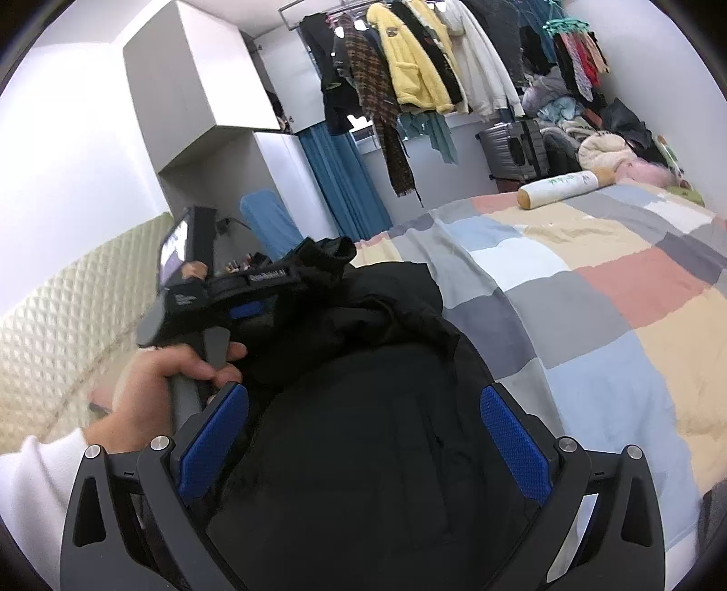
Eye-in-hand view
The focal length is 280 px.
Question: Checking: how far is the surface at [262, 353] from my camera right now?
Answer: 0.348 m

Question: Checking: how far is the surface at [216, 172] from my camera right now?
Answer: 1.356 m

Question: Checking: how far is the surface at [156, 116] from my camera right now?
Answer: 0.869 m

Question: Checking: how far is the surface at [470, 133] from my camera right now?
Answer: 1.807 m

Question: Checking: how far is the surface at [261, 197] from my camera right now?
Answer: 1.212 m

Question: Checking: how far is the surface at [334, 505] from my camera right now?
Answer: 0.171 m

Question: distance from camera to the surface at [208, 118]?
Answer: 0.898 m

